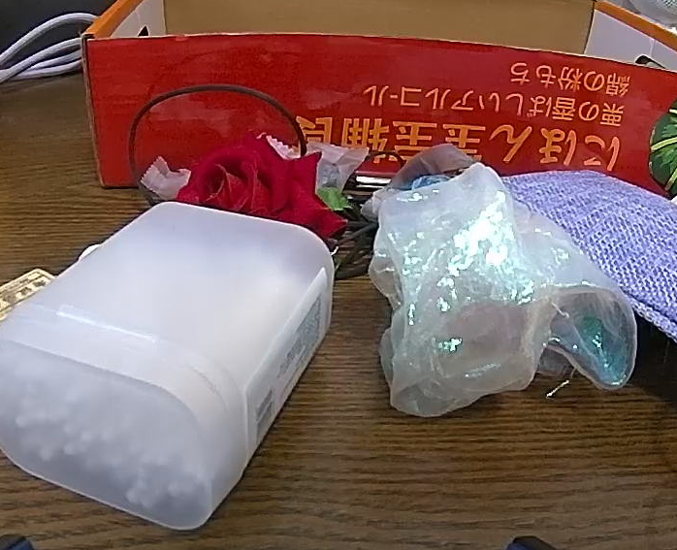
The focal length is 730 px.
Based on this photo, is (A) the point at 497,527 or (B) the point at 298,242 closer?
(A) the point at 497,527

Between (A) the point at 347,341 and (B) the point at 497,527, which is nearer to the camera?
(B) the point at 497,527

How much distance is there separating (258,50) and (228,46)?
1.2 centimetres

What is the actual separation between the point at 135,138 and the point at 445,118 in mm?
134

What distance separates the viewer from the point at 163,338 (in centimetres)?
15.0

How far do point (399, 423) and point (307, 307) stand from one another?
1.58 inches

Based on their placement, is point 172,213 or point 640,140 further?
point 640,140

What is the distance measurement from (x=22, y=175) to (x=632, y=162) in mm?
294

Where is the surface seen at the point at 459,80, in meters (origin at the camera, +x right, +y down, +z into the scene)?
(0.052, -0.083, 0.299)

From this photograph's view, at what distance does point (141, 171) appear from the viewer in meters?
0.310

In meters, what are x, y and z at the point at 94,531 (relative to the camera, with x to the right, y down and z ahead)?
(-0.056, 0.059, 0.153)

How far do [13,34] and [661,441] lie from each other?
1.699 feet

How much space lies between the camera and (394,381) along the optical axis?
175mm

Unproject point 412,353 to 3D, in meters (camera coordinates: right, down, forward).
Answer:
(0.018, 0.018, 0.170)

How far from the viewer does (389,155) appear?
1.039 feet

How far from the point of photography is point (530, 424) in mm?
195

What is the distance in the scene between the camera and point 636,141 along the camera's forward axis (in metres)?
0.319

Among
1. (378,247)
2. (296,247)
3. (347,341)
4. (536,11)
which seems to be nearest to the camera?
(378,247)

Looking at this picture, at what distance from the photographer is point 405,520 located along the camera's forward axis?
0.536 ft

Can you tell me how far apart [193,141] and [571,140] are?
0.555ft

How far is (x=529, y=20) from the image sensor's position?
0.504 m

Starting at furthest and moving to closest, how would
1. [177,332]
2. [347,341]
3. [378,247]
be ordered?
[347,341]
[378,247]
[177,332]

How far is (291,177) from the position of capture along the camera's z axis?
0.240 m
